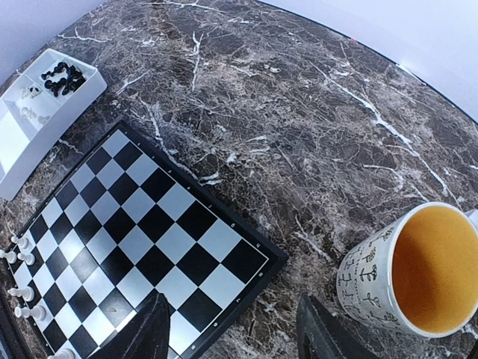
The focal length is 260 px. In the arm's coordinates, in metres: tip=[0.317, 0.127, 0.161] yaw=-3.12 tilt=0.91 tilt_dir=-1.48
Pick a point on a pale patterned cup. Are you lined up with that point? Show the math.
Pale patterned cup: pixel (408, 280)
Where the gripper would land if it went straight down: (246, 303)
Offset right in the image: about 0.158 m
Offset up in the image: about 0.005 m
Image right, in the arm's axes = (cos(yaw), sin(yaw)) = (cos(-3.12), sin(-3.12)) = (-1.000, -0.022)
Image up, in the arm's axes = (-sin(yaw), cos(yaw)) = (0.022, -1.000)
Move = offset right * image right + offset up * image up = 0.158 * (-1.000, -0.022) + 0.005 * (0.022, -1.000) = (-0.158, -0.008) m
Goal = tip + move = (0.317, 0.127) + (-0.158, -0.008) = (0.159, 0.119) m
Length of the move = sqrt((-0.158)^2 + (-0.008)^2) = 0.158 m
Lined up (within 0.02 m)? 0.158 >= 0.02, so no
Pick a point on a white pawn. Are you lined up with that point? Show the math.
White pawn: pixel (27, 292)
Where the gripper would land if it went straight down: (246, 303)
Offset right in the image: about -0.265 m
Offset up in the image: about -0.018 m, after correcting for the viewing angle (in raw pixels, the point is above the landing spot)
Image right, in the arm's axes = (cos(yaw), sin(yaw)) = (cos(-3.12), sin(-3.12)) = (-1.000, -0.022)
Image up, in the arm's axes = (-sin(yaw), cos(yaw)) = (0.022, -1.000)
Move = offset right * image right + offset up * image up = -0.265 * (-1.000, -0.022) + (-0.018) * (0.022, -1.000) = (0.265, 0.024) m
Goal = tip + move = (0.317, 0.127) + (0.265, 0.024) = (0.582, 0.151) m
Length of the move = sqrt(0.265^2 + 0.024^2) = 0.266 m
Lined up (within 0.02 m)? 0.266 >= 0.02, so no
